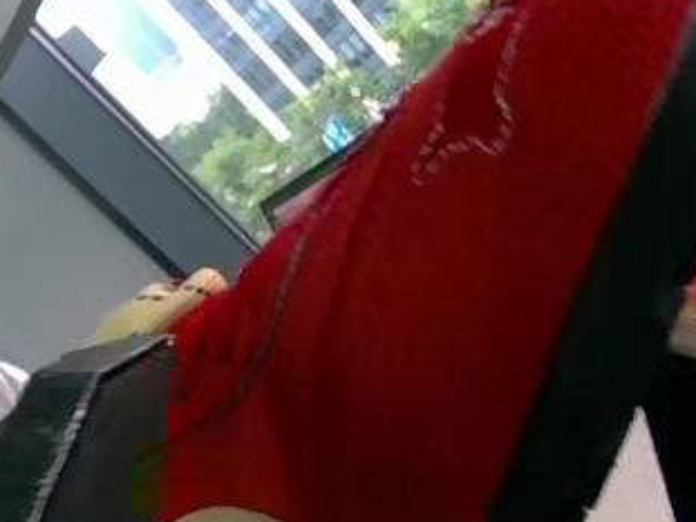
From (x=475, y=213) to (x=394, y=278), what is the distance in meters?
0.012

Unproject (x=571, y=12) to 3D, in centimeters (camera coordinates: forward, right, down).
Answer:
(8.2, 2.0, -2.3)

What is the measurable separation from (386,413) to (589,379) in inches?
0.93

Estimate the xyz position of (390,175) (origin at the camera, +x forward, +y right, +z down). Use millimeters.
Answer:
(96, 5, -9)

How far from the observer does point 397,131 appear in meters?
0.099

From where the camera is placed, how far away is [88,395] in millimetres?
76

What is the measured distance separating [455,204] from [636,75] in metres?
0.020

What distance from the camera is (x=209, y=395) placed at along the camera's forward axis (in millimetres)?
117

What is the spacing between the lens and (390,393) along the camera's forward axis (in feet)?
0.307

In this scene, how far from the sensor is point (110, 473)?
0.075m

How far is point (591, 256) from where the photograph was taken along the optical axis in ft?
0.256

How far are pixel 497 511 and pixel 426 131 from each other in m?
0.039

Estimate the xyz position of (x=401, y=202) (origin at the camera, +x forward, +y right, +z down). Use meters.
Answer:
(0.093, 0.006, -0.006)

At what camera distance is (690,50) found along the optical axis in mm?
77

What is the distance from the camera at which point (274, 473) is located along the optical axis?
109mm

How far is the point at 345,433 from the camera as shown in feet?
0.325
